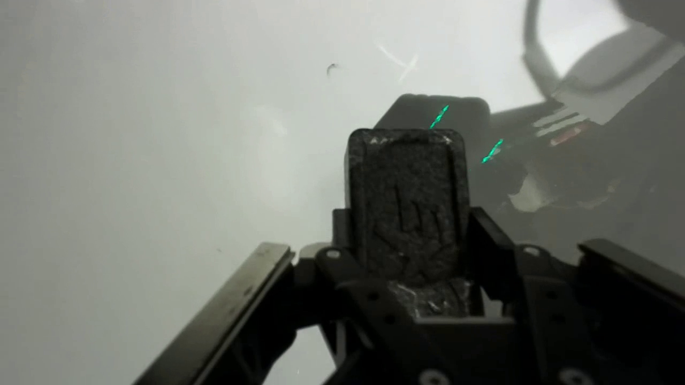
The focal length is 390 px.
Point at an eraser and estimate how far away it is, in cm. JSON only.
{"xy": [408, 181], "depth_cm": 15.9}
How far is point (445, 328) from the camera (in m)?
0.094
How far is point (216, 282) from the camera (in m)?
0.221
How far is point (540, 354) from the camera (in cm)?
7.5
